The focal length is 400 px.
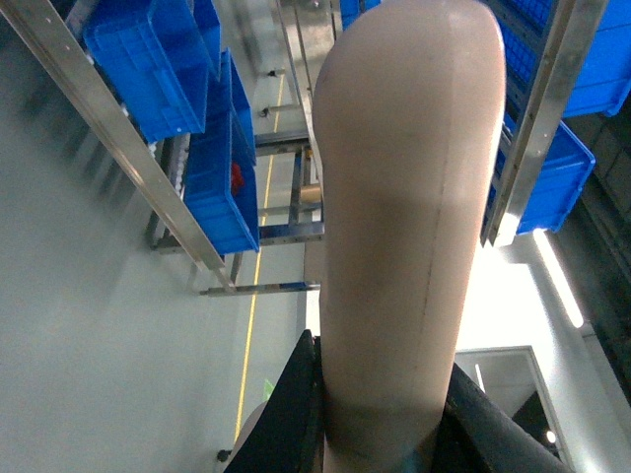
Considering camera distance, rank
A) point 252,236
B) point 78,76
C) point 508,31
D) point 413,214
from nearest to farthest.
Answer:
1. point 413,214
2. point 78,76
3. point 508,31
4. point 252,236

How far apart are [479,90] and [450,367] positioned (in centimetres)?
4.6

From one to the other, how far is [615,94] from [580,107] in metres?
0.116

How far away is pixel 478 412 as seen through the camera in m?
0.065

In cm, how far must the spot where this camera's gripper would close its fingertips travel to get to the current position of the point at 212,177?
133.5

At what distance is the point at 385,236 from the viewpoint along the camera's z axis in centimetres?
6.2

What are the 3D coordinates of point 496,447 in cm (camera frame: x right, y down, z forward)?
(2.7, 3.1, 6.1)

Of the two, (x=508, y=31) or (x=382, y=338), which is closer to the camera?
(x=382, y=338)

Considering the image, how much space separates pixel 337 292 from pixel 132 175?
3.980 feet

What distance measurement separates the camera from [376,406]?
2.77 inches

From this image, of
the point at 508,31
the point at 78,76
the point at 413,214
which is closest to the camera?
the point at 413,214

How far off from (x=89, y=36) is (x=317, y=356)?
1.104m

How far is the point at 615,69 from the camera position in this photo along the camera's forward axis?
43.01 inches

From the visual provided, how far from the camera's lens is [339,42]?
0.202 feet

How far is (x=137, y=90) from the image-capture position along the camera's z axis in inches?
39.57

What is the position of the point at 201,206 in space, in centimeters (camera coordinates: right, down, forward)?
(-39.8, -13.0, 132.1)

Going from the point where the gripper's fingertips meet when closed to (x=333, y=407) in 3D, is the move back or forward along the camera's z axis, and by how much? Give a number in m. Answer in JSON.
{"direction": "back", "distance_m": 0.024}

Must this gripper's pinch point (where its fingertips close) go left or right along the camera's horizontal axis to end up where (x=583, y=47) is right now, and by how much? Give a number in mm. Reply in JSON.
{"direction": "right", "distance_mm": 605}

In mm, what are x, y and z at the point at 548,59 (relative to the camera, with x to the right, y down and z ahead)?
(553, -455, 966)

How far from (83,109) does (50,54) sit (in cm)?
13.1

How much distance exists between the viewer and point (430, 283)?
6.3 centimetres

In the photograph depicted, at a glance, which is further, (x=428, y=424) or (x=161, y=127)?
(x=161, y=127)

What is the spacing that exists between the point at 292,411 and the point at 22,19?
1065 millimetres

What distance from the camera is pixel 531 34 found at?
39.71 inches

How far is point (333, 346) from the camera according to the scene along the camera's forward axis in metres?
0.071

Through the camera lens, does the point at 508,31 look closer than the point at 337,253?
No

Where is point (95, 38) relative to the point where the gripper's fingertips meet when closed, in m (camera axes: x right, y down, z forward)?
(-0.524, -0.495, 0.807)
